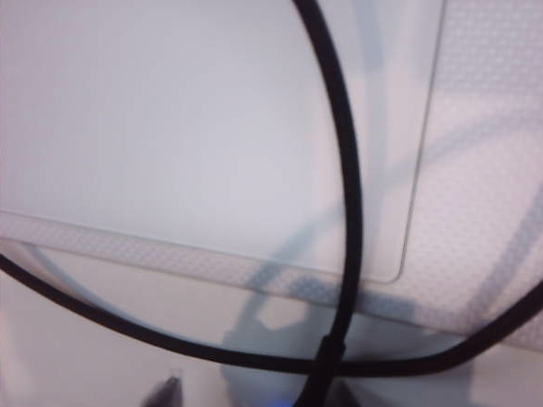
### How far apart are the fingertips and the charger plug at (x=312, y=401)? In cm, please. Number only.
1.4

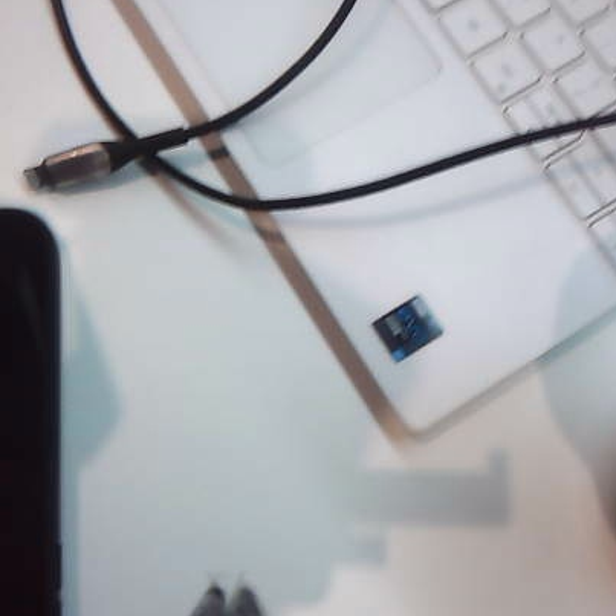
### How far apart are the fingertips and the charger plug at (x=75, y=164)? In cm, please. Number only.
15.6

